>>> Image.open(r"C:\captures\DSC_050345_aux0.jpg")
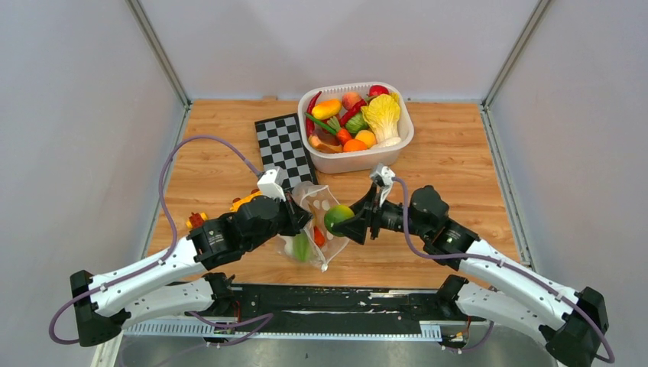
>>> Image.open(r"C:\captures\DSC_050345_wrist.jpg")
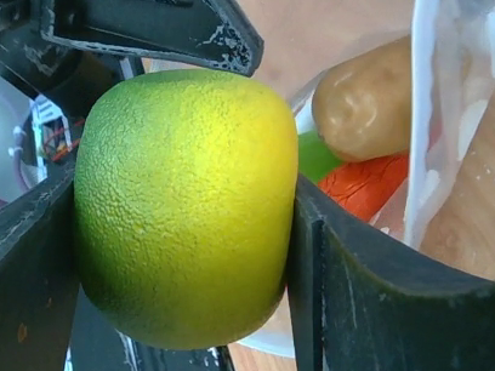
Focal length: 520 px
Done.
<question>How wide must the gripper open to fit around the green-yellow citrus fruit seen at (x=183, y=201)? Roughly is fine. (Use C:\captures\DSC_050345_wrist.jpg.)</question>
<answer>About 5 centimeters</answer>
